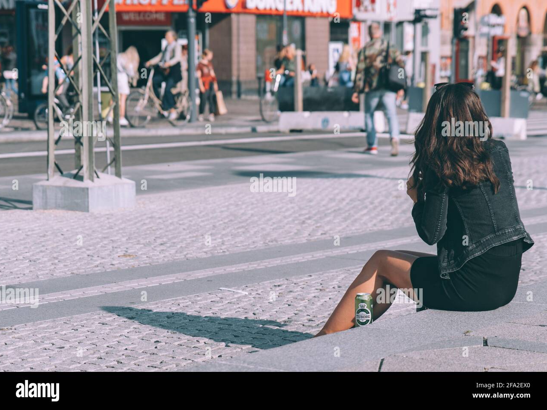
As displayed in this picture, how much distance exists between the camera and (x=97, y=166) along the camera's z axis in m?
14.1

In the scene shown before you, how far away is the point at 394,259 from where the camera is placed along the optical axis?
15.5ft

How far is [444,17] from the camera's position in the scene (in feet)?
157

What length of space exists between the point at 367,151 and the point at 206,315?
10850mm

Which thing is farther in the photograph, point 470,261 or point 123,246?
point 123,246

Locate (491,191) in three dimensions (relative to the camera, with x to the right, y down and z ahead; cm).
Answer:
(98, -6, 446)

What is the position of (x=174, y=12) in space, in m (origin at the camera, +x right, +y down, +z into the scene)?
(-3.53, -6.87, 35.50)

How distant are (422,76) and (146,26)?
48.4ft

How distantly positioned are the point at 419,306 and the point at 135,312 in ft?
6.09

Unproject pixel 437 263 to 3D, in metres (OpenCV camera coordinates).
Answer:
(0.76, 0.27, 4.66)

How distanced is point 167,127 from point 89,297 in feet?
48.8

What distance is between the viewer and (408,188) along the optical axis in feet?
15.1

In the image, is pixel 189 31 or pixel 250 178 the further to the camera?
pixel 189 31

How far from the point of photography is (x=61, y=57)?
87.1 feet

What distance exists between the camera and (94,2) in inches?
395

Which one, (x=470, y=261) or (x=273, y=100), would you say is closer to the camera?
(x=470, y=261)

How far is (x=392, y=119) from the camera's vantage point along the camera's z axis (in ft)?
50.0

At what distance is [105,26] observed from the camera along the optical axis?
111 ft

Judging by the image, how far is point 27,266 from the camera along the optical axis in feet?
23.6

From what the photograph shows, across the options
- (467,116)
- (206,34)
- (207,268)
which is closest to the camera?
(467,116)

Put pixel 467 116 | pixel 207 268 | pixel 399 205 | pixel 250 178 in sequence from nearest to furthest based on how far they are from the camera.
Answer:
pixel 467 116 → pixel 207 268 → pixel 399 205 → pixel 250 178

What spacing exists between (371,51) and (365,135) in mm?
5769

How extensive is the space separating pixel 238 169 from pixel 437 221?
9.67m
